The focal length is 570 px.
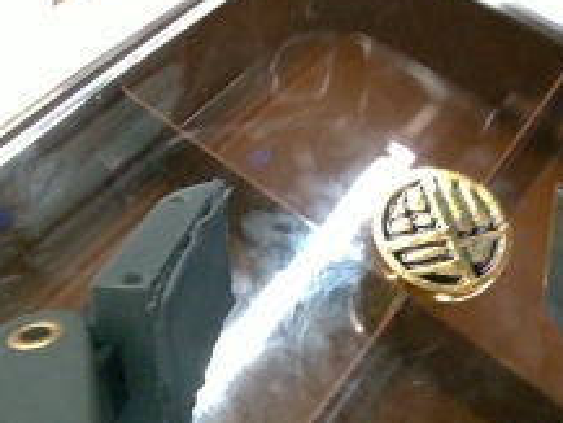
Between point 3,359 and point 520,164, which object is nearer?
point 3,359

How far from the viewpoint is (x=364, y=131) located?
249mm

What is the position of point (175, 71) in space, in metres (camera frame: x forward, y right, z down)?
(0.220, -0.040, -0.054)

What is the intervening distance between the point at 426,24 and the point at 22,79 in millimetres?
197

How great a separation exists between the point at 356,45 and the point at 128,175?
0.409 ft

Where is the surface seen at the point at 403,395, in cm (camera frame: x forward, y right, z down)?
(19.5, 4.3, 6.4)

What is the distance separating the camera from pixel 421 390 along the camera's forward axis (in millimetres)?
195

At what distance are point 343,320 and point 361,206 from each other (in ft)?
0.160

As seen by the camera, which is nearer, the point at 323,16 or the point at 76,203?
the point at 76,203

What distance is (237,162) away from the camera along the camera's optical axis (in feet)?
0.796

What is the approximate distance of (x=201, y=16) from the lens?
21.5cm

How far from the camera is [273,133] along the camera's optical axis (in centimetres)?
24.9

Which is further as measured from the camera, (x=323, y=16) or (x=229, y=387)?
(x=323, y=16)

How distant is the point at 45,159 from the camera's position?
194 millimetres

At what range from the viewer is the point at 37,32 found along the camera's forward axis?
1.000 ft

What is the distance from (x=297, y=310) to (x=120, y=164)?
0.288 feet

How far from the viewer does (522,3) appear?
0.212 m
